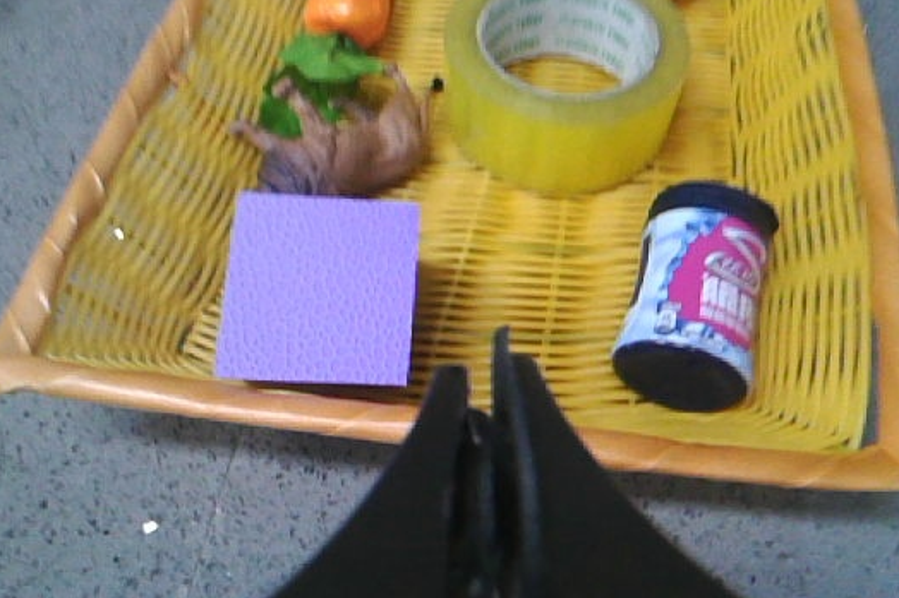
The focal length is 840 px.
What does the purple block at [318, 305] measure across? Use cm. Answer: 5.9 centimetres
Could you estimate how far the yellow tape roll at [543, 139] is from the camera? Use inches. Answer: 13.9 inches
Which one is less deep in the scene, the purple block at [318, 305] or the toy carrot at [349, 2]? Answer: The purple block
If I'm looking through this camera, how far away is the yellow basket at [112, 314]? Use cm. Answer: 29.8 centimetres
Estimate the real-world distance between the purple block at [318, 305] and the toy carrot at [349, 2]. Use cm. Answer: 18.7 centimetres
